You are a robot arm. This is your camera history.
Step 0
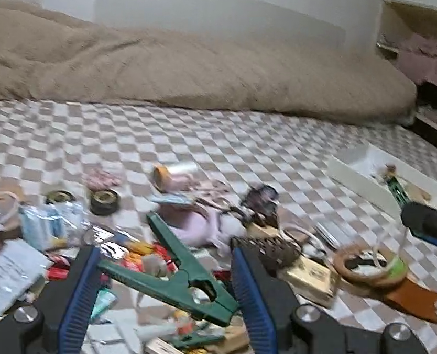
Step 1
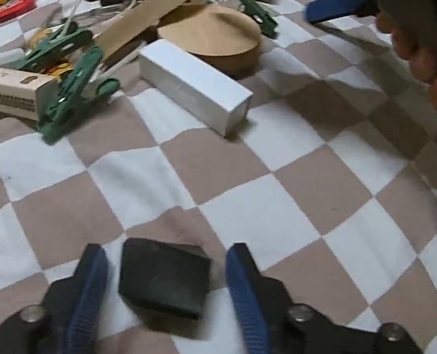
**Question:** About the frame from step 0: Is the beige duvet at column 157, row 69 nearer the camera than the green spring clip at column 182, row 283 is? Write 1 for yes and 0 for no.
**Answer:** 0

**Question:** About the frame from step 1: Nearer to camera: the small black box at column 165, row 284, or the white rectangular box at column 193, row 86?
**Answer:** small black box

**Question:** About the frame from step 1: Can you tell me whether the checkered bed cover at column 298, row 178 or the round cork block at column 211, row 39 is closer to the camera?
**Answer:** checkered bed cover

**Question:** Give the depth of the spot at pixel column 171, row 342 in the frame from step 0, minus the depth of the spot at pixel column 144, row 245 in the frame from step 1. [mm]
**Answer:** 188

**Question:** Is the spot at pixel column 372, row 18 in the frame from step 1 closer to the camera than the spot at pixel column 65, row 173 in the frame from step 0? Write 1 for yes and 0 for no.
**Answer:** 1

